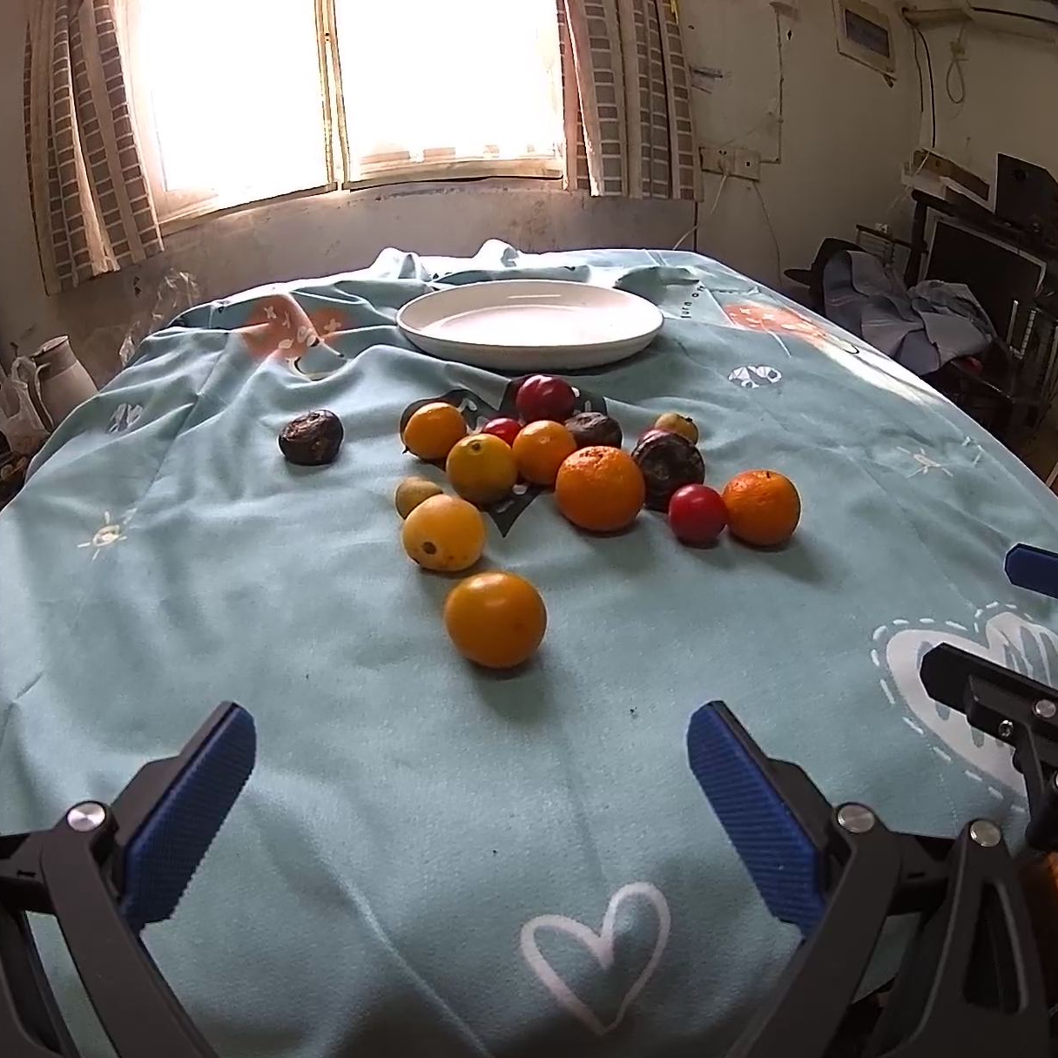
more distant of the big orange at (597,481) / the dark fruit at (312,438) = the dark fruit
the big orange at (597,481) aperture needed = 4.5 cm
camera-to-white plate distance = 51.8 cm
